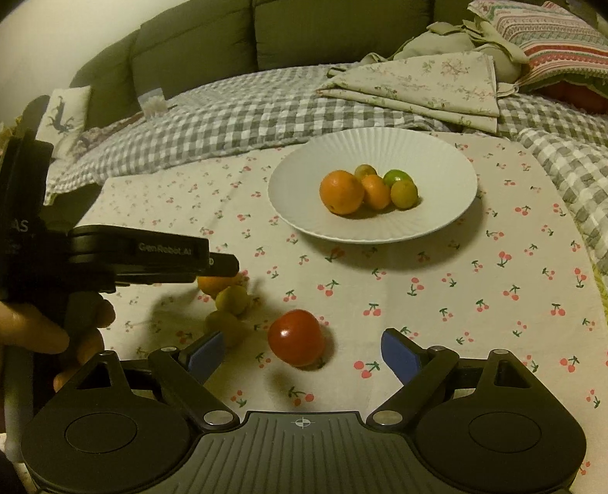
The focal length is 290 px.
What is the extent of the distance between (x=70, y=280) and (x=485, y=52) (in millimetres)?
655

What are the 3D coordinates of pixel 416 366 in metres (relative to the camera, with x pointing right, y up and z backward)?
(0.038, -0.040, -0.087)

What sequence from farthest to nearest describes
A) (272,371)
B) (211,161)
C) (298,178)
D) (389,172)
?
(211,161)
(298,178)
(389,172)
(272,371)

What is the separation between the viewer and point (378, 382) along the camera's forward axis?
6.61 inches

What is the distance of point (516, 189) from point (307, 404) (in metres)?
0.290

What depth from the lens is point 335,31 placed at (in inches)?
27.18

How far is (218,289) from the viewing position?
0.783 ft

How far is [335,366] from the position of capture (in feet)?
0.601

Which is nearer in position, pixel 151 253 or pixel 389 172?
pixel 151 253

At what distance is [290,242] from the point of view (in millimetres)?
282

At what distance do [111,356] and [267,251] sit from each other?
0.690ft

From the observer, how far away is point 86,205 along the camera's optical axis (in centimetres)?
62.5

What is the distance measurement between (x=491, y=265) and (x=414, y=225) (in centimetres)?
7.6

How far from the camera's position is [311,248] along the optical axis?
0.269m

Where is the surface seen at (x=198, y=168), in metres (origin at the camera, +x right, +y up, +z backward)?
(-0.179, 0.137, -0.461)

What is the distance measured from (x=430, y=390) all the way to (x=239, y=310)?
0.604 ft

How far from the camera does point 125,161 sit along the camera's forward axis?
0.527 metres

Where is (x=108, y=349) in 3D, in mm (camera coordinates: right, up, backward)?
(-199, -100, -230)

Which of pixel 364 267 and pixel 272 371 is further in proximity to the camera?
pixel 364 267

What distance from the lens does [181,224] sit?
0.349m

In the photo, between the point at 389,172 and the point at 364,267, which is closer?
the point at 364,267

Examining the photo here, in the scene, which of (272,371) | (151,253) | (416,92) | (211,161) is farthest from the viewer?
(211,161)

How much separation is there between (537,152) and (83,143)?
1280mm
